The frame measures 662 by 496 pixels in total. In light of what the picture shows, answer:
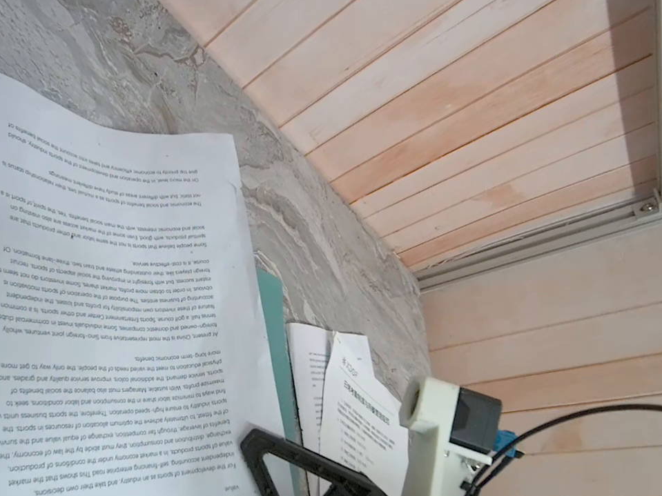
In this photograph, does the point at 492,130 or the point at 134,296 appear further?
the point at 492,130

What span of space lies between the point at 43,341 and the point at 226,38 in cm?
40.8

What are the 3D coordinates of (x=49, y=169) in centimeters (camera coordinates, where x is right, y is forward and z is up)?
(-18.3, 27.8, 5.0)

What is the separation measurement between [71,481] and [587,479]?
790mm

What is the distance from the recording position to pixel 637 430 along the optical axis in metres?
0.782

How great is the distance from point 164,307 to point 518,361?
726 millimetres

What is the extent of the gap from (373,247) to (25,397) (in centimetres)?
62.1

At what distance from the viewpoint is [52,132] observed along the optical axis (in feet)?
0.955

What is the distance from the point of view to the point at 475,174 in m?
0.807

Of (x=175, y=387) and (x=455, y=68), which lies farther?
(x=455, y=68)

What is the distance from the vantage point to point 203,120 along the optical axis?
460 millimetres

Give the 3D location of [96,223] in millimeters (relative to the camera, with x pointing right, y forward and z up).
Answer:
(-161, 298, 17)

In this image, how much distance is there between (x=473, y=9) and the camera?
0.588 metres

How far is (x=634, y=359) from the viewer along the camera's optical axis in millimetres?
825

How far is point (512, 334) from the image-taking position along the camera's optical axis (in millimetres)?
916

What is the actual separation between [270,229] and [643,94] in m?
0.511

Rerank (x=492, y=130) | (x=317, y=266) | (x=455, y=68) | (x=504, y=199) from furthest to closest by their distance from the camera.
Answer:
(x=504, y=199) → (x=492, y=130) → (x=455, y=68) → (x=317, y=266)

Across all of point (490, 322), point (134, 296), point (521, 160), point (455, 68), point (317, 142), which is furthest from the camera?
point (490, 322)

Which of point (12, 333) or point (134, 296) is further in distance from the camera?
point (134, 296)

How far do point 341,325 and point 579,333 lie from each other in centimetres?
46.9

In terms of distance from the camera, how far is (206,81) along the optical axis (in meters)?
0.488

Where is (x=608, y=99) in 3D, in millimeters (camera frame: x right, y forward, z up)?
(332, 730, 164)

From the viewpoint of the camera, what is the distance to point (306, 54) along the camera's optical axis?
581 millimetres
